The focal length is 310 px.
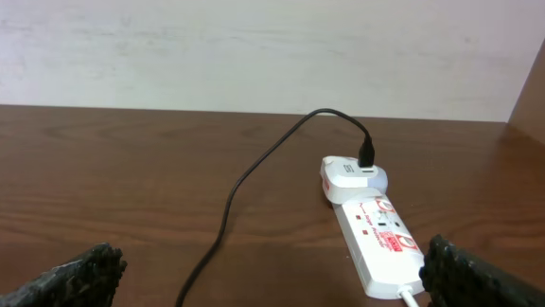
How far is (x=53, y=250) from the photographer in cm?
29.4

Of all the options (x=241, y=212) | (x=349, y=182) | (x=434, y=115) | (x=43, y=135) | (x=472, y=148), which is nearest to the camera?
(x=349, y=182)

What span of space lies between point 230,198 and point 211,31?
1.067 ft

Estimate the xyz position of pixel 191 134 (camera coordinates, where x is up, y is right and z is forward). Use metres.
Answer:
(0.034, -0.140, 0.529)

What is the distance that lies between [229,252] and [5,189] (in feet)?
0.99

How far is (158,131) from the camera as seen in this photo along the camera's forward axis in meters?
0.53

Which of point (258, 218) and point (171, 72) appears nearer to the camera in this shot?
point (258, 218)

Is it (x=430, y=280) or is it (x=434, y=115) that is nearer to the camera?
(x=430, y=280)

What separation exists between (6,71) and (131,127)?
259 millimetres

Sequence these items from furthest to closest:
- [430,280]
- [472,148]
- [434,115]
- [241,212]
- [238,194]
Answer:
[434,115]
[472,148]
[238,194]
[241,212]
[430,280]

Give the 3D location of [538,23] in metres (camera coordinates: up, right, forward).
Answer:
(0.238, 0.487, 0.577)

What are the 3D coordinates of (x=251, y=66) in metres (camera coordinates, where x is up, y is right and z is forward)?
(0.162, -0.040, 0.577)

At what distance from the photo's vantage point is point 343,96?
620 millimetres

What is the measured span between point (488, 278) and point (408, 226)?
312mm

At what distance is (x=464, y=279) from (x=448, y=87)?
648 millimetres

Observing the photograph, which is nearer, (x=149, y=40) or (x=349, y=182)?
(x=349, y=182)

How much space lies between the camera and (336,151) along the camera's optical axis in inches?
19.85

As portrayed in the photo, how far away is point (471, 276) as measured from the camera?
0.08 meters

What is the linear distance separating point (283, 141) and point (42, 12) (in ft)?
1.51

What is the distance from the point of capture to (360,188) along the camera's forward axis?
0.34m

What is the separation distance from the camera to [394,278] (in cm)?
26.6

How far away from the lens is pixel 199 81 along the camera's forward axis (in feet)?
1.92

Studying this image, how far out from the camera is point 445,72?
0.61 meters
